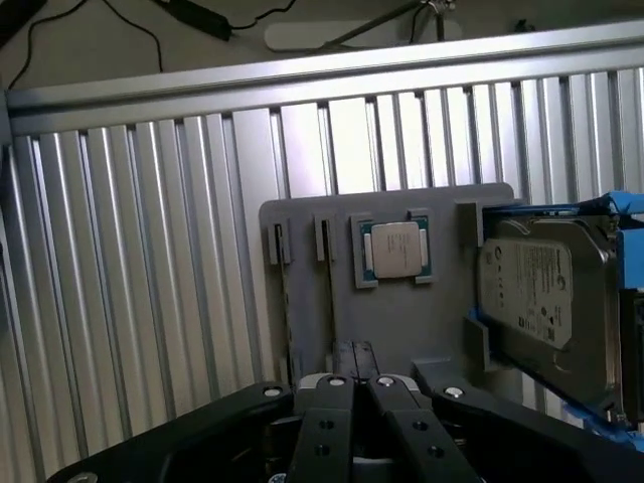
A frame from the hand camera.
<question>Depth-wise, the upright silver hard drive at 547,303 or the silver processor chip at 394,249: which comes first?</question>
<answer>The upright silver hard drive.</answer>
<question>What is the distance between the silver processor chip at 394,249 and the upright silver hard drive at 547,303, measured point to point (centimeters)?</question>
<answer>11.6 cm.</answer>
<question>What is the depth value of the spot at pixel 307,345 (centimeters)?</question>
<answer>32.7 cm.</answer>
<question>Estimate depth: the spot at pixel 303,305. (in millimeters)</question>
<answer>326 mm.</answer>
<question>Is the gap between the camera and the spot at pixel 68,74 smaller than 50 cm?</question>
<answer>Nope.</answer>
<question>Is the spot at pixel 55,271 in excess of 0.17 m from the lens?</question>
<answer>Yep.</answer>
